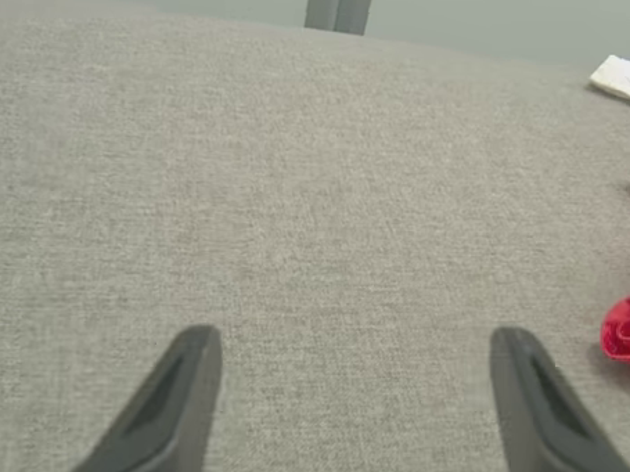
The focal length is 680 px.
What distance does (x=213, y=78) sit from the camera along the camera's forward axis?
324 millimetres

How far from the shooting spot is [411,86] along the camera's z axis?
0.365 metres

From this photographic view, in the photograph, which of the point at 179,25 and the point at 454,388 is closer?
the point at 454,388

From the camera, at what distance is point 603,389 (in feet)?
0.670

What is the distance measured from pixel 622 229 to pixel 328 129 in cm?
13.1

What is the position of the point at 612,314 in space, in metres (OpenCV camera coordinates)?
(0.094, 0.025, 0.209)

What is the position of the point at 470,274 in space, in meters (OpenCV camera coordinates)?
(0.054, 0.013, 0.235)

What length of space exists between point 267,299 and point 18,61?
17.8 cm

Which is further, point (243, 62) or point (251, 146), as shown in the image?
point (243, 62)

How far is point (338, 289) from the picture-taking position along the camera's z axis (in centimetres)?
21.8

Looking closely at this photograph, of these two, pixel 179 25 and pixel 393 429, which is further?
pixel 179 25

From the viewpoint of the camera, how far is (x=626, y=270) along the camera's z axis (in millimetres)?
255

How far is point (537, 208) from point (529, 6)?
578mm

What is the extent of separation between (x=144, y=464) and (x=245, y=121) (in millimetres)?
228

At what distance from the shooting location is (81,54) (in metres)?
0.323

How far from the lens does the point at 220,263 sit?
8.57 inches

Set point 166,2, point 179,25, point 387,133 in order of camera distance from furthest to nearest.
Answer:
1. point 166,2
2. point 179,25
3. point 387,133

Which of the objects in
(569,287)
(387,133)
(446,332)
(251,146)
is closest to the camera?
(446,332)

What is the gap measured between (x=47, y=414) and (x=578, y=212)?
0.721 ft

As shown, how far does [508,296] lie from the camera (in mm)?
229

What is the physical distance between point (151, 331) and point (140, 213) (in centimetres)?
5.4

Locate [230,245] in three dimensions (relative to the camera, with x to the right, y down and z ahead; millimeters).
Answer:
(-28, 3, 225)

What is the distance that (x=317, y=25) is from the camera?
0.744 m
